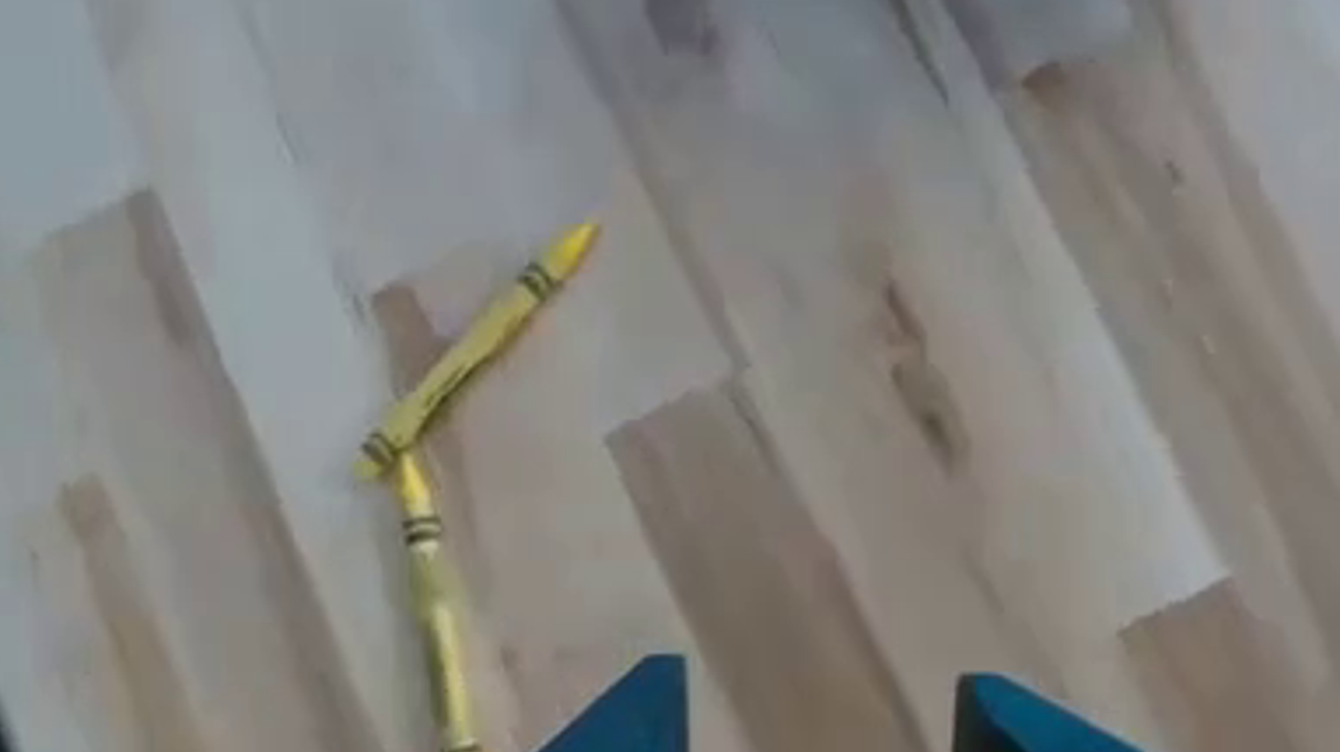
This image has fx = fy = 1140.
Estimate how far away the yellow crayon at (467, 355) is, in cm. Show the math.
Real span ≈ 9.3 cm
Endpoints: (357, 471), (594, 224)
Span in pixels = sqrt((594 - 357)^2 + (471 - 224)^2) = 342 px
Depth = focal length * real span / span in pixels = 1140 * 9.3 / 342 = 31.0 cm
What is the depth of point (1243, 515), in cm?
29.4
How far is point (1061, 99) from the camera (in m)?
0.305
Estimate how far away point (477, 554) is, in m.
0.305
